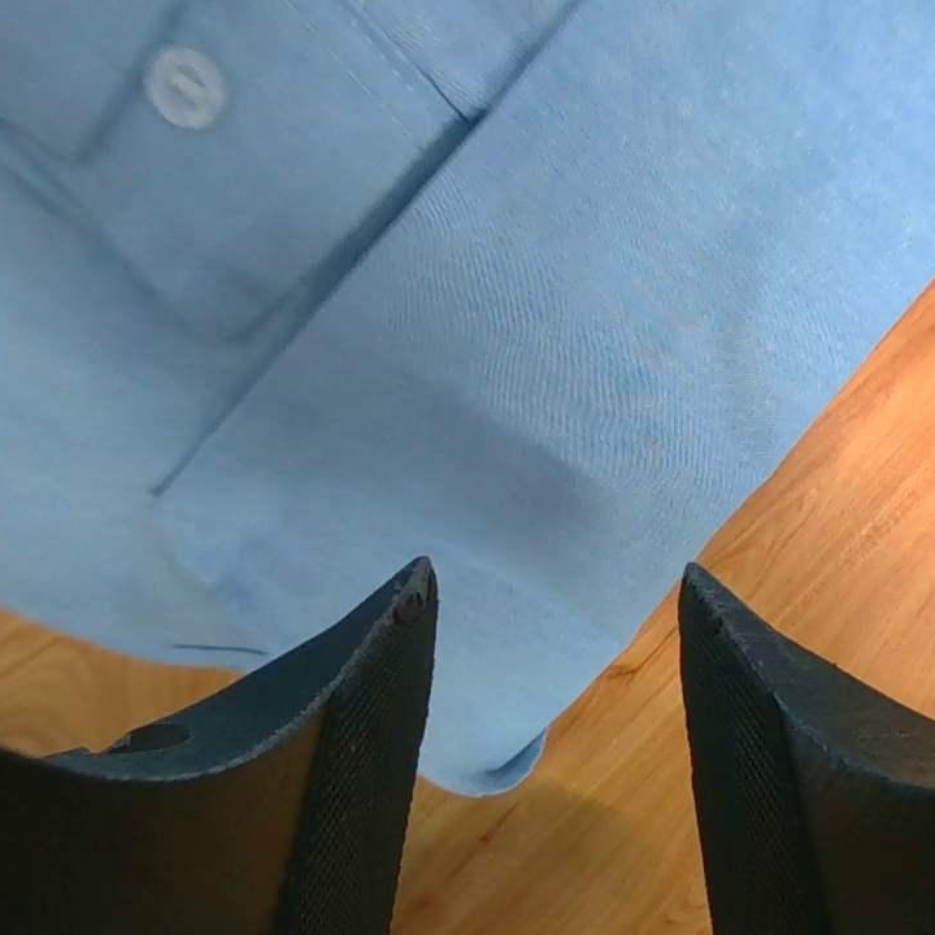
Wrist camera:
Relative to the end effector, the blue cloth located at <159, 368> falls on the left.
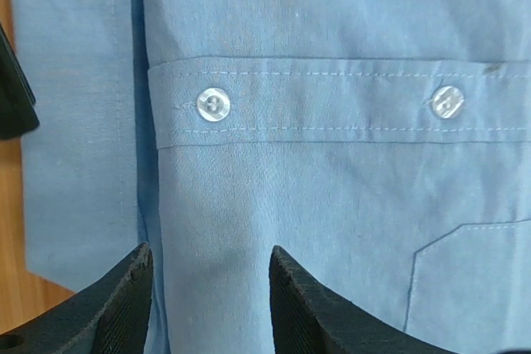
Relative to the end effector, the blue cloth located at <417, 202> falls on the right.
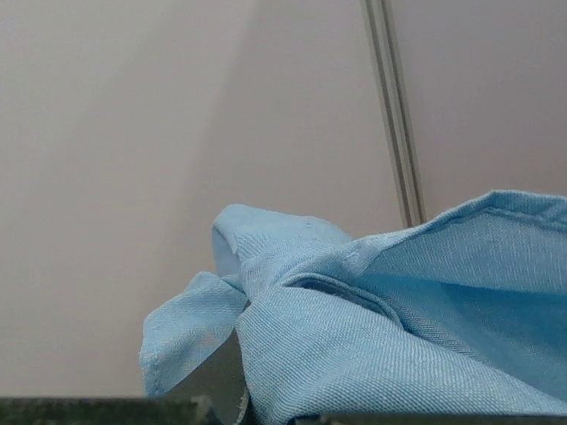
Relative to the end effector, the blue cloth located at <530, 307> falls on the right.
